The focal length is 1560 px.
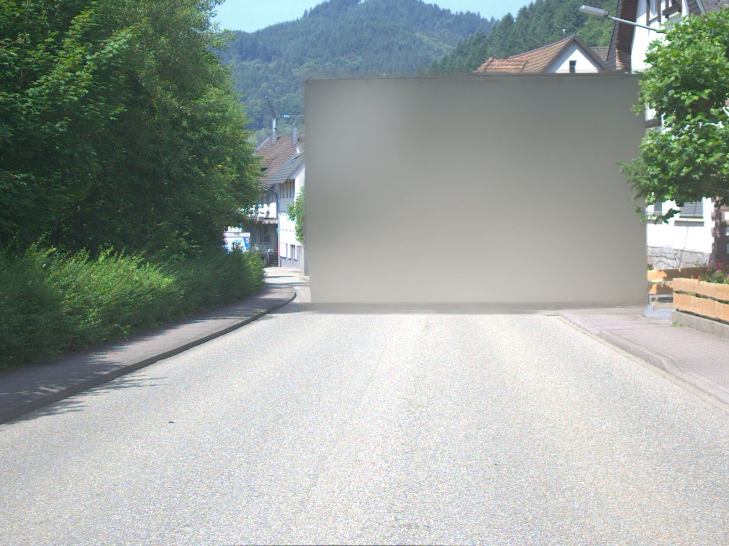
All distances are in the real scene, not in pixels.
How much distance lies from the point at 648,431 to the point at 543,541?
5.22m

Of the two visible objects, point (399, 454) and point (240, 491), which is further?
point (399, 454)

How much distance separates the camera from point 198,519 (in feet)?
30.3

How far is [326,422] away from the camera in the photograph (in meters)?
14.1

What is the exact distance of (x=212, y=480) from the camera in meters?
10.7

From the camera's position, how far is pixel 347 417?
47.6 ft

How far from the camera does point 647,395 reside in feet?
54.5

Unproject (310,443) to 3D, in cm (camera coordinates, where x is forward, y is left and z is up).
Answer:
(1264, 44, -137)

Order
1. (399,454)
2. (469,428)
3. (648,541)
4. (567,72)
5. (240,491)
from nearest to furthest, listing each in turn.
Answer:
(648,541), (240,491), (399,454), (469,428), (567,72)

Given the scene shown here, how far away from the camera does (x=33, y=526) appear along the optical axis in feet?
30.0

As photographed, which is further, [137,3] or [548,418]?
[137,3]

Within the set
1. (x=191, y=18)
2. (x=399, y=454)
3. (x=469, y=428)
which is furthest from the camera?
(x=191, y=18)

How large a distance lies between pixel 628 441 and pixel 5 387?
27.0ft

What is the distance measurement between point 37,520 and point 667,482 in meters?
4.16

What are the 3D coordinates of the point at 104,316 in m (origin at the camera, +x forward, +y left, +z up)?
(23.77, 3.97, -0.66)

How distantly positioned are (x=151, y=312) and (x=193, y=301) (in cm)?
546

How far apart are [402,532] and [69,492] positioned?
2957 mm

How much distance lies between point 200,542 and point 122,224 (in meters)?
31.4

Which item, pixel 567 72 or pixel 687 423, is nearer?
pixel 687 423

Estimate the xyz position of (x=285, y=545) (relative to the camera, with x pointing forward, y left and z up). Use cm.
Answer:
(815, 41, -141)

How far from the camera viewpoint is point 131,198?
126 ft

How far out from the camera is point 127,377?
20.5 metres

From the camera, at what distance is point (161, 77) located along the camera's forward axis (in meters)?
34.7
